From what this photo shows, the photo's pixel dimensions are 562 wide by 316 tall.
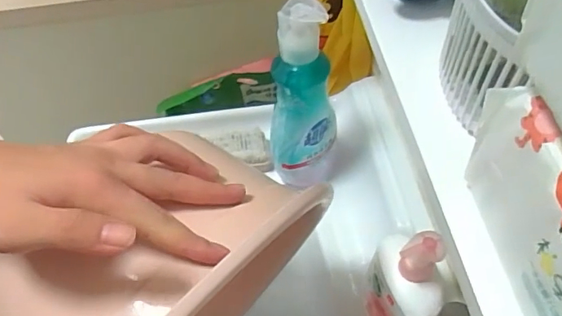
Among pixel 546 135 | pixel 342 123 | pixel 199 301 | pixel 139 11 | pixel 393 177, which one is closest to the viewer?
pixel 546 135

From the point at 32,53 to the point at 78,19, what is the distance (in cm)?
12.9

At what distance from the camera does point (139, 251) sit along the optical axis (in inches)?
11.68

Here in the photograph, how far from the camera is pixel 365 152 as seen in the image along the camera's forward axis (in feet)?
2.245

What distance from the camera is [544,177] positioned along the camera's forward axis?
0.201 metres

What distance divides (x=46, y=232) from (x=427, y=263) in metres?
0.356

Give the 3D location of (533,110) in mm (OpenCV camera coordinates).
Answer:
(107, -20, 208)

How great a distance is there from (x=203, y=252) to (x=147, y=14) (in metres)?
0.747

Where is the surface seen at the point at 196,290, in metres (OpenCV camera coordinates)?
(-0.048, 0.075, 0.267)

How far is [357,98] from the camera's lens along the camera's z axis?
0.712m

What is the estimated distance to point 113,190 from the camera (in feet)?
0.898

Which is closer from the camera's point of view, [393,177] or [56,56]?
[393,177]

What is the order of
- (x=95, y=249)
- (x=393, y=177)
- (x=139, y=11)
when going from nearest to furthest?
(x=95, y=249) → (x=393, y=177) → (x=139, y=11)

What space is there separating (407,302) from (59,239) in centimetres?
36.4

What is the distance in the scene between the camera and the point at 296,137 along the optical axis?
0.610m

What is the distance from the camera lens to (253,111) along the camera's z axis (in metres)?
0.736

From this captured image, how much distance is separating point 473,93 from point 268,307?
536 millimetres

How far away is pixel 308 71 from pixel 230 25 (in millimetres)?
456

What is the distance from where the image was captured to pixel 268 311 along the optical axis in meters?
0.725

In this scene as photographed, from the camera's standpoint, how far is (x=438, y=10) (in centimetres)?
36.3

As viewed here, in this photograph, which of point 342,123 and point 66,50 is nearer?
point 342,123

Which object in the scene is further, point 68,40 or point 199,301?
point 68,40

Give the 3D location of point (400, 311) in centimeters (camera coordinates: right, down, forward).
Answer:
(12.3, 15.9, 49.9)
